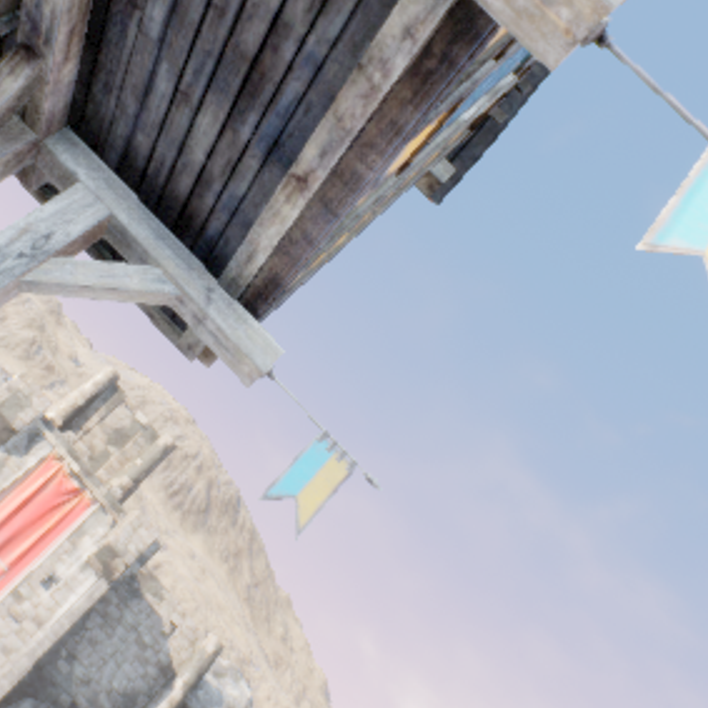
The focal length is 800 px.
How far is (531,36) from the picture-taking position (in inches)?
86.5

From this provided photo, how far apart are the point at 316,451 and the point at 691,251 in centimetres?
273

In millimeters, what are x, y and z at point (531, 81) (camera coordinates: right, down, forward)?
(1530, -2419, 6932)

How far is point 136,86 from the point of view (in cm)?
376

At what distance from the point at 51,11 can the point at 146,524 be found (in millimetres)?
34366

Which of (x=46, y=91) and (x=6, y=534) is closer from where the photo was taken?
(x=46, y=91)

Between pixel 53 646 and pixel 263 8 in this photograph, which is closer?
pixel 263 8

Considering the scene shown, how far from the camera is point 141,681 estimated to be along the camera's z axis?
1481 inches

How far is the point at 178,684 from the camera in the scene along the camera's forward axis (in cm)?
3802

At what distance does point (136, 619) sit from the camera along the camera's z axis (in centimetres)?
3803

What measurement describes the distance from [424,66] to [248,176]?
1202 millimetres

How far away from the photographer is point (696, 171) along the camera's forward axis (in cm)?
213

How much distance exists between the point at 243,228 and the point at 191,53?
932 mm

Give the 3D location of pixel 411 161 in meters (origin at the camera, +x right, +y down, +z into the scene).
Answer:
(0.31, -1.09, 4.40)

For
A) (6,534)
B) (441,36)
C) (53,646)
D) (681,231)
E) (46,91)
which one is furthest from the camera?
(53,646)

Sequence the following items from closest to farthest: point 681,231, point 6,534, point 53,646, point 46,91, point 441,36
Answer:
point 681,231
point 441,36
point 46,91
point 6,534
point 53,646

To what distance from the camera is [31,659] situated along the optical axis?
32488mm

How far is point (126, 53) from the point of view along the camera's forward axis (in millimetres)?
3645

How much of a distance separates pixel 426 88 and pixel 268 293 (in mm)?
1725

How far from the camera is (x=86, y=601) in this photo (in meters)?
34.1

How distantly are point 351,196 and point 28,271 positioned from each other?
176 cm

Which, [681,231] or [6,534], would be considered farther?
[6,534]

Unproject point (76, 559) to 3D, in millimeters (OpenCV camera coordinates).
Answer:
(-11896, 8469, 34239)
